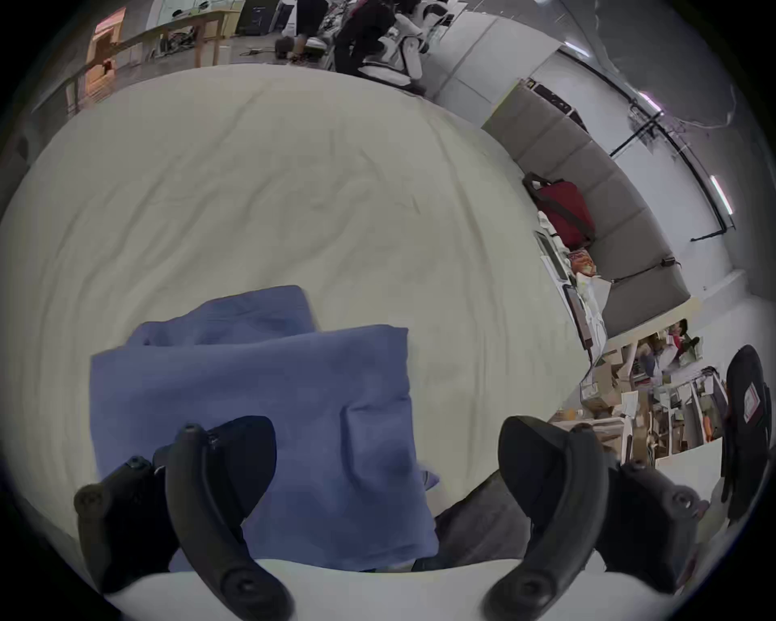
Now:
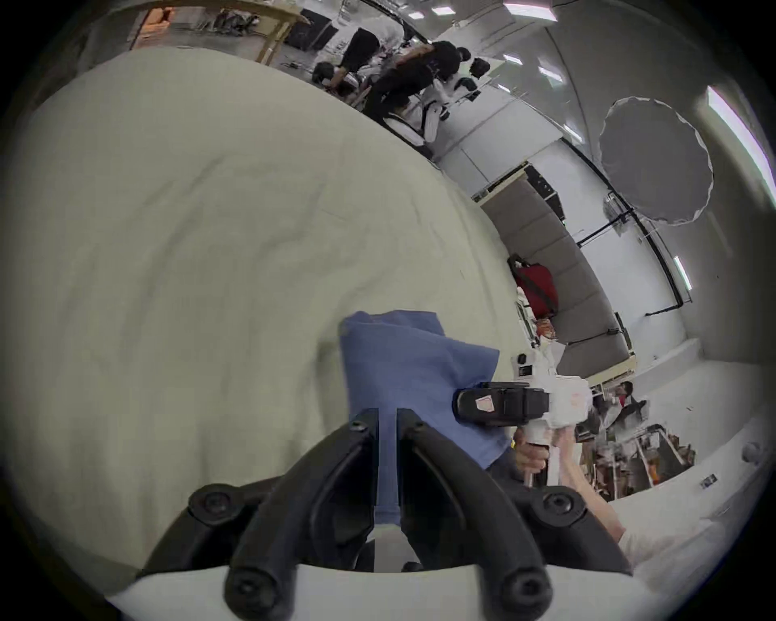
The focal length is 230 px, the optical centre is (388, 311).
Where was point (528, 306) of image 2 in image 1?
[555, 235]
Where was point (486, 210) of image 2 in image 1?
[487, 129]
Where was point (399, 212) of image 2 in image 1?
[284, 142]
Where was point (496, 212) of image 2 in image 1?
[501, 128]
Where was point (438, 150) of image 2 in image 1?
[431, 85]
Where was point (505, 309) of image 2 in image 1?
[508, 244]
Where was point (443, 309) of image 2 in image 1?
[328, 263]
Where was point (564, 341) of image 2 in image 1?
[608, 278]
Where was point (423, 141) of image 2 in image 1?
[410, 79]
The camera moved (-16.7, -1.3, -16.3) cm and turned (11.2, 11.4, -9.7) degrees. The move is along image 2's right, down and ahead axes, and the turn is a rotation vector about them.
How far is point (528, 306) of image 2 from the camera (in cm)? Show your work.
In image 1: (555, 235)
Lens distortion: too large to triangulate
Depth ~ 81.7 cm
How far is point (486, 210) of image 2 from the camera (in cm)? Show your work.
In image 1: (487, 129)
Lens distortion: too large to triangulate
Depth ~ 121.4 cm
